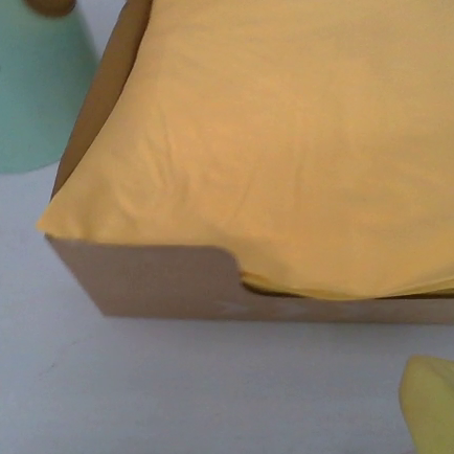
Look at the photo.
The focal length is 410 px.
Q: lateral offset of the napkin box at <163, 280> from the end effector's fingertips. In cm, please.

1.2 cm to the left

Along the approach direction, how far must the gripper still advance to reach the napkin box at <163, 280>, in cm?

5.0 cm

